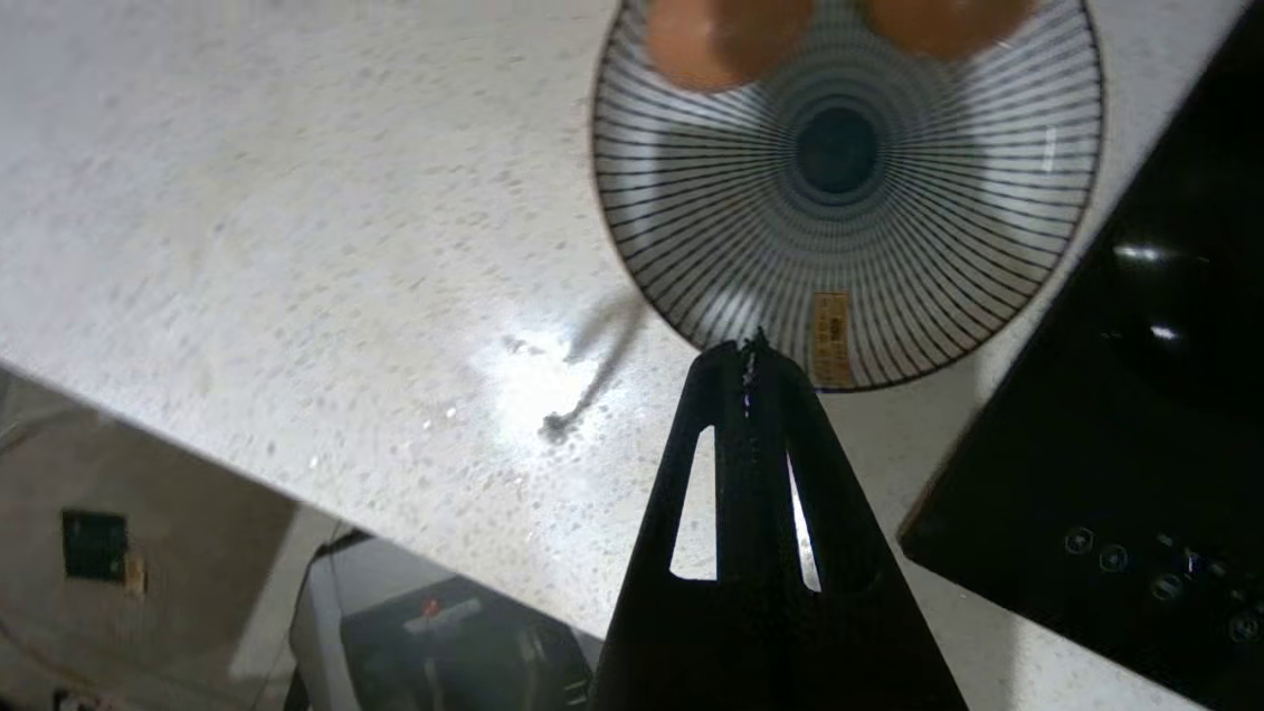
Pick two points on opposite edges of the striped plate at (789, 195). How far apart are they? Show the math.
Real span ~ 17.8 cm
Edge pixels: (597, 195), (1091, 195)
Apparent span = 1091 - 597 = 494 px
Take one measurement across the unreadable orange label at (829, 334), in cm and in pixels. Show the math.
Real span ~ 3.7 cm
Edge pixels: (828, 292), (832, 388)
Apparent span = sqrt((832 - 828)**2 + (388 - 292)**2) = 96 px
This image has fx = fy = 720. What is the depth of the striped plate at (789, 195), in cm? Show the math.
Distance from the camera = focal length * real span / apparent span = 720 * 17.8 / 494 = 25.9 cm
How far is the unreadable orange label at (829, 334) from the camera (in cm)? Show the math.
Distance from the camera = focal length * real span / apparent span = 720 * 3.7 / 96 = 27.8 cm
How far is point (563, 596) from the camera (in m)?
0.32
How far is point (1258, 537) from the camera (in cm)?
30.4
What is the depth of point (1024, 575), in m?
0.31
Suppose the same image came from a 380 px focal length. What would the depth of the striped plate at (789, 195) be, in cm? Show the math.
Distance from the camera = focal length * real span / apparent span = 380 * 17.8 / 494 = 13.7 cm
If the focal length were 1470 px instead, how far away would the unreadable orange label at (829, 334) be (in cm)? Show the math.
Distance from the camera = focal length * real span / apparent span = 1470 * 3.7 / 96 = 56.7 cm
